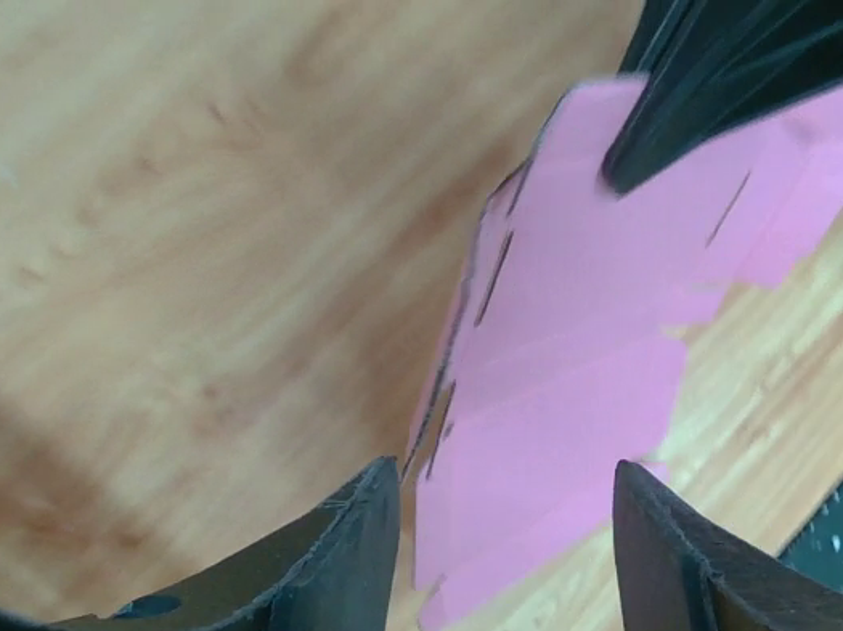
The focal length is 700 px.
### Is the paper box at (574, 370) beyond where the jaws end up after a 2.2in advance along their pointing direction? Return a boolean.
true

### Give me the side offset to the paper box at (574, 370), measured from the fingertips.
0.026m right

